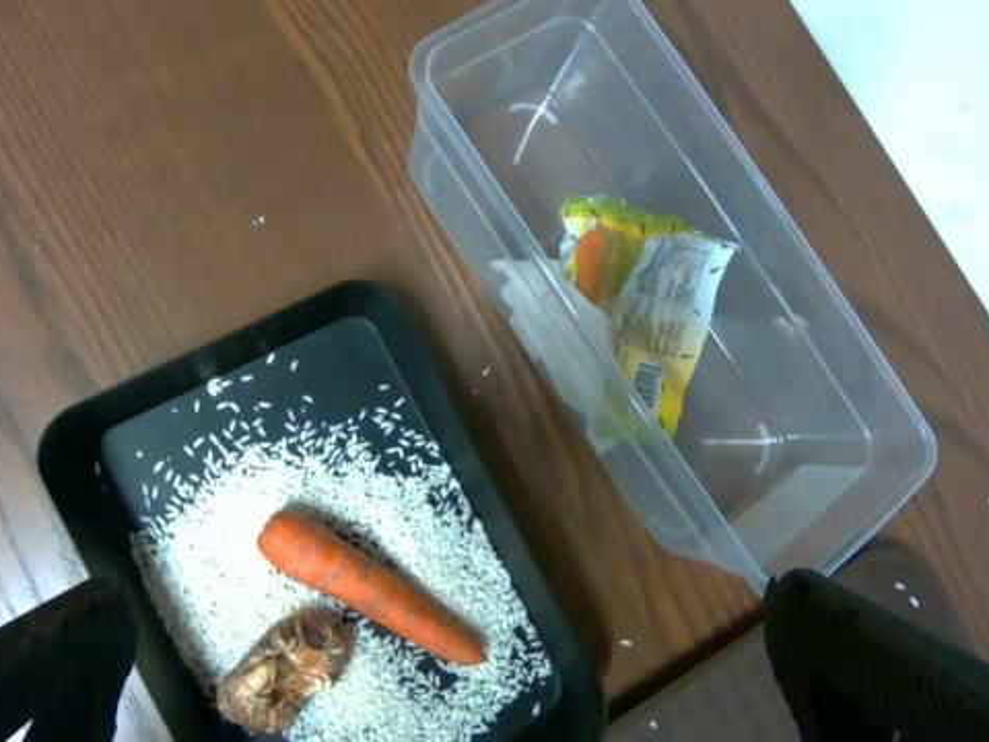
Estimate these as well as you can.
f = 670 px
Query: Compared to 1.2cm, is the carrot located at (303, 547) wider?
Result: yes
